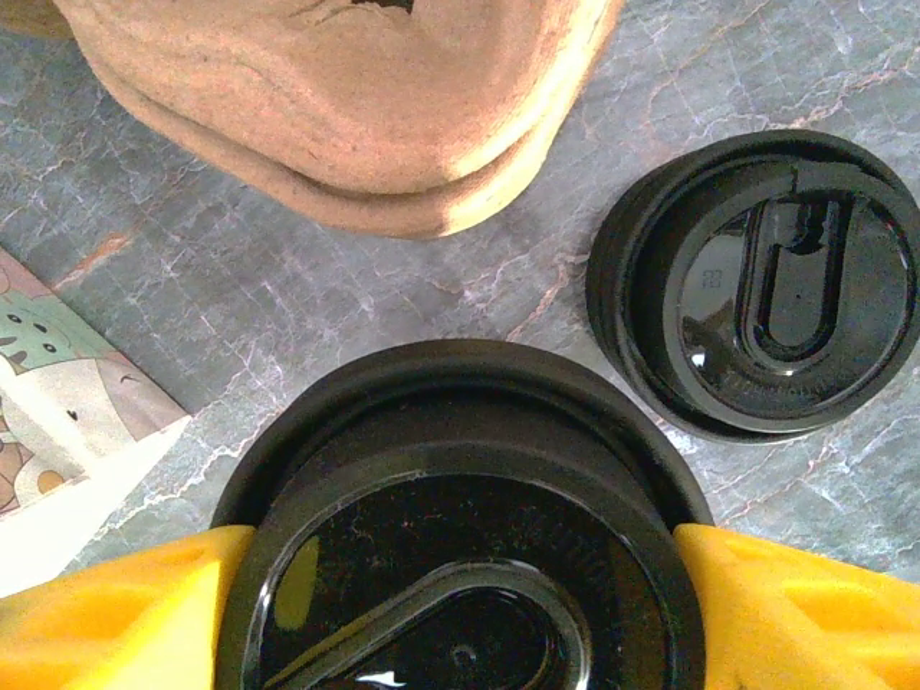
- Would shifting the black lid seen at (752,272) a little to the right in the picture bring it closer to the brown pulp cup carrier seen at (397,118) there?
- no
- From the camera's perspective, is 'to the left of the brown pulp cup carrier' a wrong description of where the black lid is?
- yes
